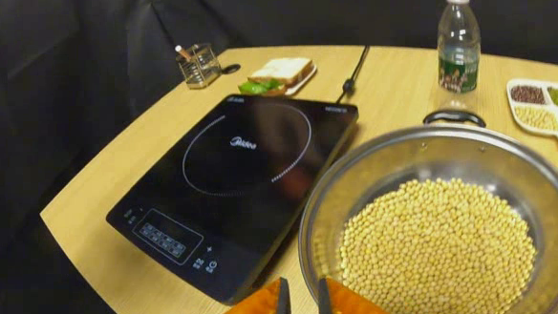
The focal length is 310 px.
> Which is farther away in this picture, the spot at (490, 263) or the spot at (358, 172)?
spot at (358, 172)
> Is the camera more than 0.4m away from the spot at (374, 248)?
no
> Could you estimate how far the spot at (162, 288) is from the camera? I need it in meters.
0.296
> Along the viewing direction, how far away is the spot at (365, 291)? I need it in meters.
0.224
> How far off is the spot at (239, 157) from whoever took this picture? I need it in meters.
0.381
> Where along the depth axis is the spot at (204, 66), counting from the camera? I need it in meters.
0.673
